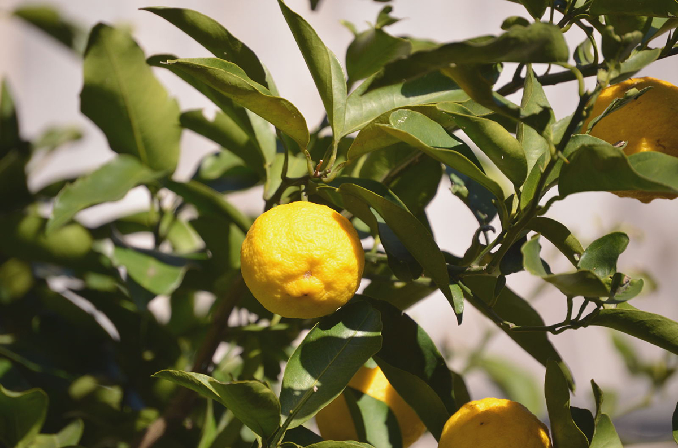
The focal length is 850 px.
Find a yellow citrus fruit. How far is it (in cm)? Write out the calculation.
Location: (302, 260)
Endpoints: (240, 251), (363, 267)
Apparent size = sqrt((363 - 240)^2 + (267 - 251)^2) = 124 px
Real size: about 6.4 cm
Depth = focal length * real size / apparent size = 850 * 6.4 / 124 = 43.9 cm
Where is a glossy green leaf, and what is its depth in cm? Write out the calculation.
Location: (482, 53)
Endpoints: (372, 81), (563, 38)
Apparent size = sqrt((563 - 372)^2 + (81 - 38)^2) = 196 px
Real size: about 8.4 cm
Depth = focal length * real size / apparent size = 850 * 8.4 / 196 = 36.4 cm
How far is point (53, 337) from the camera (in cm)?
65.0
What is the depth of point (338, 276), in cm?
43.7
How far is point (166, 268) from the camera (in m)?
0.586
